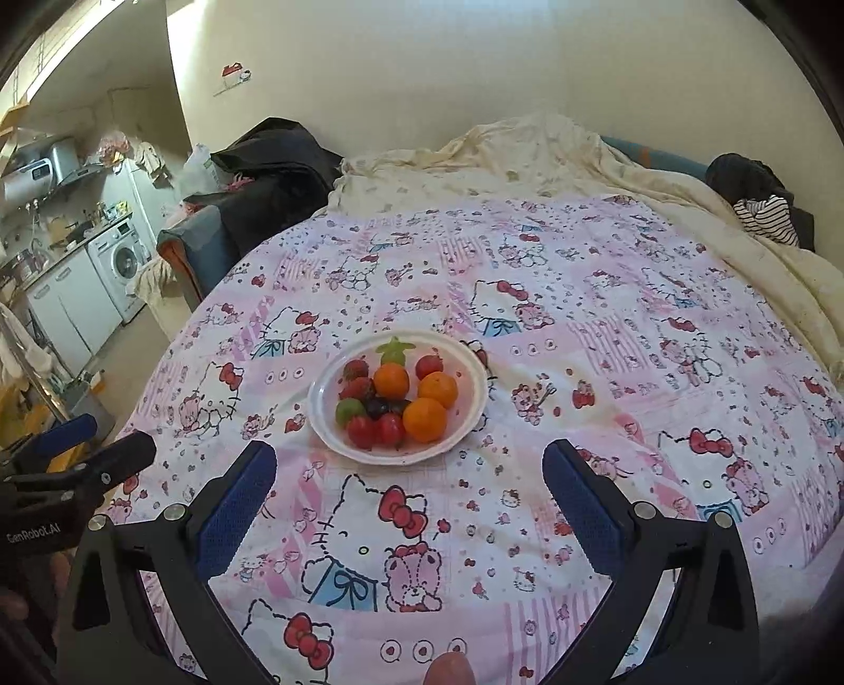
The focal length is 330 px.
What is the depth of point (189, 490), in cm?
27.2
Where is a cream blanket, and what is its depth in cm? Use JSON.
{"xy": [537, 155], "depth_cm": 115.6}
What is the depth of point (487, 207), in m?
0.83
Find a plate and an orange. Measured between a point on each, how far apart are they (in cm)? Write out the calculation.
Plate: pixel (461, 364), depth: about 38.3 cm
Orange: pixel (426, 417), depth: about 30.9 cm
Gap across the image: about 6.6 cm
Depth gap = 38.3 - 30.9 = 7.4 cm
Distance = sqrt(gap across the image^2 + depth gap^2) = sqrt(6.6^2 + 7.4^2) = 9.9 cm
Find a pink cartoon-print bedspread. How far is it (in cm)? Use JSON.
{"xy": [613, 339], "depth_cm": 35.0}
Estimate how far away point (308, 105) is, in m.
1.23
